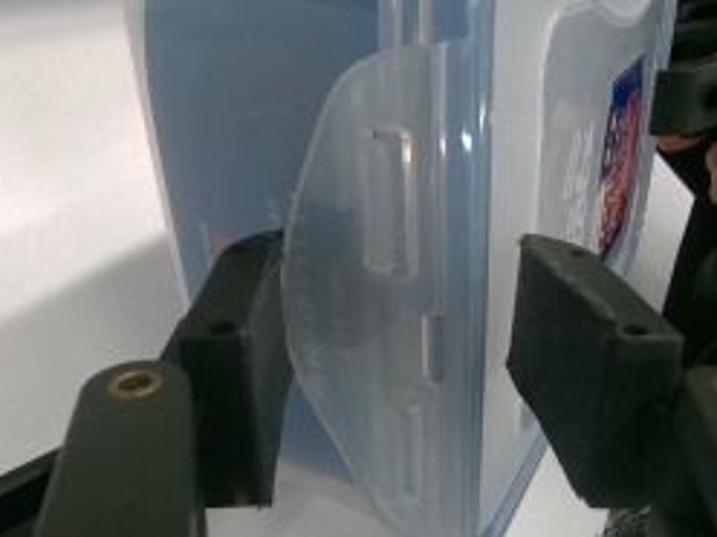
> Need to know how much deeper the spot at (36, 388) is than the spot at (244, 356). I need it in cm.
5.6 cm
> The spot at (331, 189): more than 20 cm from the lens or not?
no
> How far away from the viewer does the spot at (579, 463) sit in cm?
8.7 cm
> Please report the distance between the lens and the spot at (339, 108). I need it in cm.
10.6 cm
> How far does the spot at (125, 345) lie from the point of view of this shot in cm?
15.6 cm
